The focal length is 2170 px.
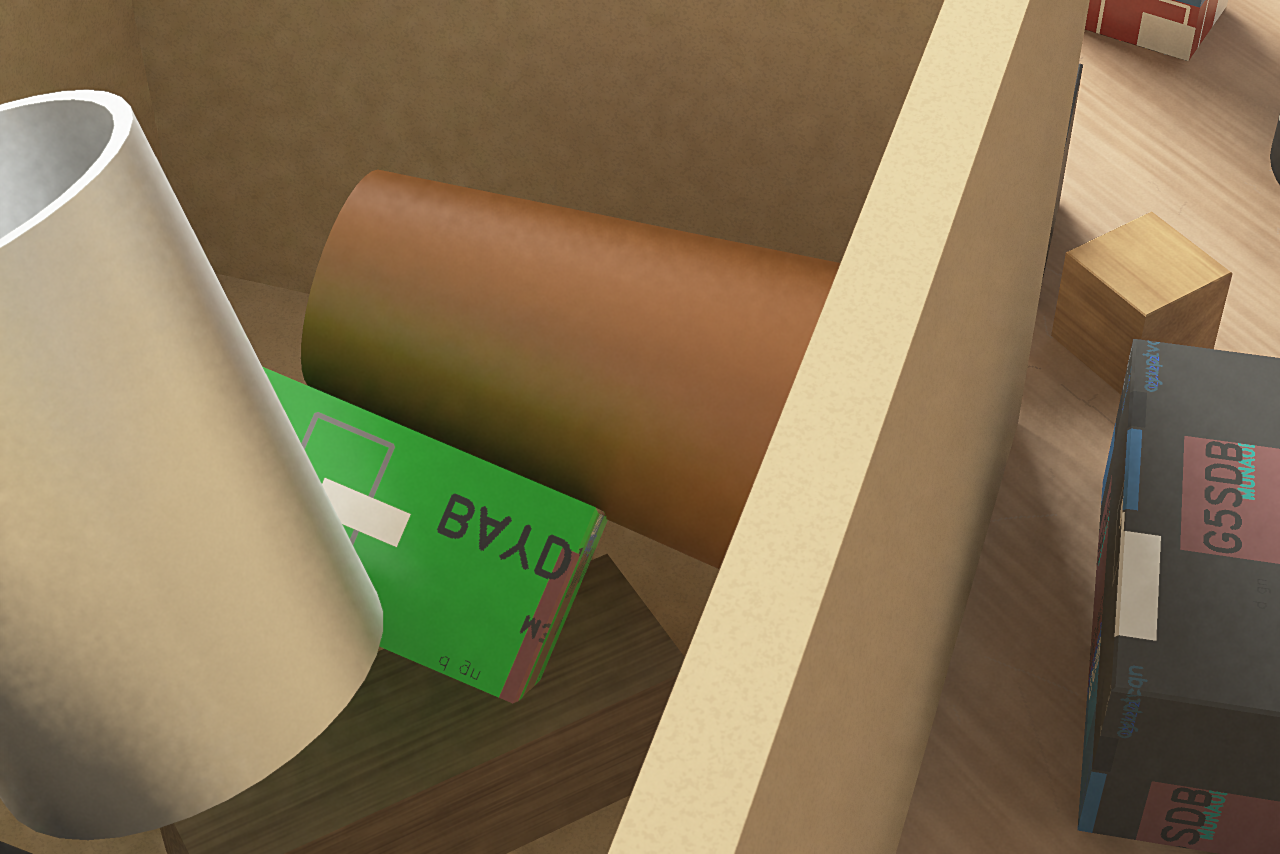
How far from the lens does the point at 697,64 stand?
532 mm

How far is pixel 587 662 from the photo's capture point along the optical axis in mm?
488

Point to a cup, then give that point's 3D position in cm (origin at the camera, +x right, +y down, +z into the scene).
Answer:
[566,346], at (-1.5, -1.7, 44.7)

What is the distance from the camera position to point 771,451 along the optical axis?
28.3 centimetres

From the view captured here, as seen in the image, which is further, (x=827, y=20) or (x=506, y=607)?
(x=827, y=20)

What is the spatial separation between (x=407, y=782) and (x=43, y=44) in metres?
0.21

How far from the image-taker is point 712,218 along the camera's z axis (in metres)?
0.56

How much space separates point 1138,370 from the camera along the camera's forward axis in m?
0.54

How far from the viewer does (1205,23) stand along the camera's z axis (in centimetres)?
71.8

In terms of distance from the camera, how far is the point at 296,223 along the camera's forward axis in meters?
0.61

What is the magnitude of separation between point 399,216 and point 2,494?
15.6 centimetres

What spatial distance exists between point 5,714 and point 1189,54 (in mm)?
494

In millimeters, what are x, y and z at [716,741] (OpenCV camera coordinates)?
(9, 36, 250)

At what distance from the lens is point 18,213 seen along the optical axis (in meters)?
0.38

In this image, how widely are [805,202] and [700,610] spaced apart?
0.350 ft

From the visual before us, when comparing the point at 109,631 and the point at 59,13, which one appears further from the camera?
the point at 59,13

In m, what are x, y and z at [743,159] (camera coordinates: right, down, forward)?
(0.026, -0.068, 0.548)

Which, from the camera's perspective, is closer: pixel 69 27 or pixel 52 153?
pixel 52 153
